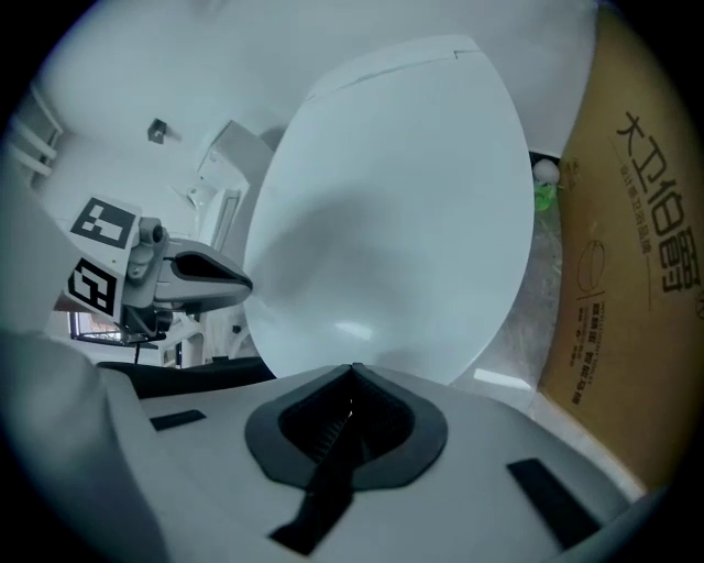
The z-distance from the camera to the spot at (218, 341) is 133.8 centimeters.
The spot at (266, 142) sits 71.3 centimeters from the camera.
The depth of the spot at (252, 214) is 64.1 centimeters.
